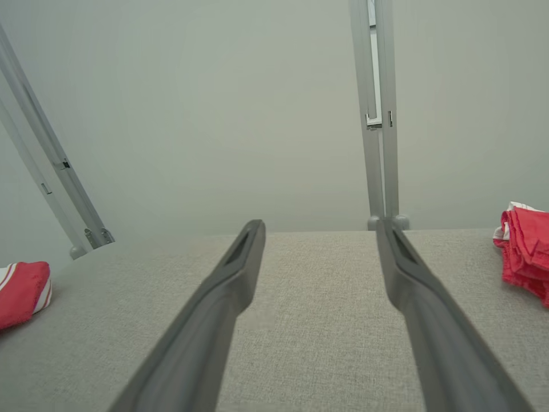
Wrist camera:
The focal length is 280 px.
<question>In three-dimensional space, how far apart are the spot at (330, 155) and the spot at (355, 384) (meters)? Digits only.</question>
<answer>0.540</answer>
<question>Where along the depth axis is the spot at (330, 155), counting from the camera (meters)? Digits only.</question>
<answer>0.685</answer>
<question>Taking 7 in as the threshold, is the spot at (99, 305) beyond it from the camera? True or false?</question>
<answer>true</answer>
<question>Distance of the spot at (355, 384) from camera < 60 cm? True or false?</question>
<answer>true</answer>
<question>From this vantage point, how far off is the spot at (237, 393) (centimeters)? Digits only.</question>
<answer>24.6</answer>
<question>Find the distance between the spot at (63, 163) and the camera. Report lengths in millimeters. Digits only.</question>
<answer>997</answer>
